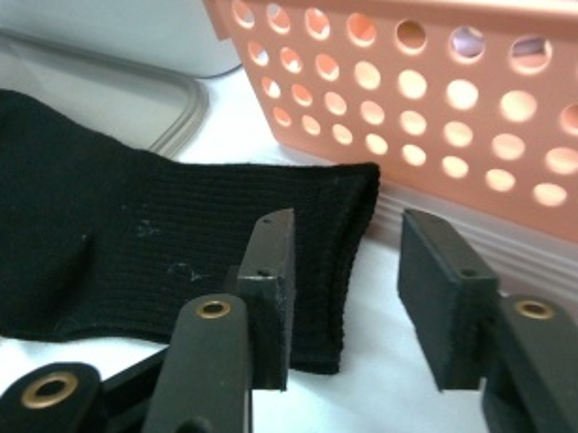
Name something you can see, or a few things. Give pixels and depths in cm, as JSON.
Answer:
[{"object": "basket", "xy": [481, 95], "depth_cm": 10.8}, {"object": "sock", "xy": [149, 253], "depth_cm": 16.6}]

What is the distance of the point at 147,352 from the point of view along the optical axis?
0.471 feet

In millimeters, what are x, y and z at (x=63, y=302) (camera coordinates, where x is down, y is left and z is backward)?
(33, 88, -163)

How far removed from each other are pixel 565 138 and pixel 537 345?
0.070 m

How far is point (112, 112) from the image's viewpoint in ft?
0.815

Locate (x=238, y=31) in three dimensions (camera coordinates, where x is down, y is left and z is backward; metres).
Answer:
(-0.066, 0.018, -0.146)

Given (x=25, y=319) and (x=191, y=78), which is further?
(x=191, y=78)

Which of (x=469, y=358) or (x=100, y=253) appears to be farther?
(x=100, y=253)

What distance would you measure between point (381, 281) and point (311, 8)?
0.301ft

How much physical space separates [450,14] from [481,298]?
0.067 metres

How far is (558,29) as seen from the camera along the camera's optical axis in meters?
0.083

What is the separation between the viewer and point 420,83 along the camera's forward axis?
117 mm

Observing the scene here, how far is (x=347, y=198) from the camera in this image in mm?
148

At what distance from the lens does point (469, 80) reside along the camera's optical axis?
0.348 feet

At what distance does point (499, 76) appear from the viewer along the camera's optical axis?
0.100 m

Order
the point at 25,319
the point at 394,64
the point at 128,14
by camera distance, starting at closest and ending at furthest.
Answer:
the point at 394,64
the point at 25,319
the point at 128,14

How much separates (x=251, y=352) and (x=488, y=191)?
0.104 m

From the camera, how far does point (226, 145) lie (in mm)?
208
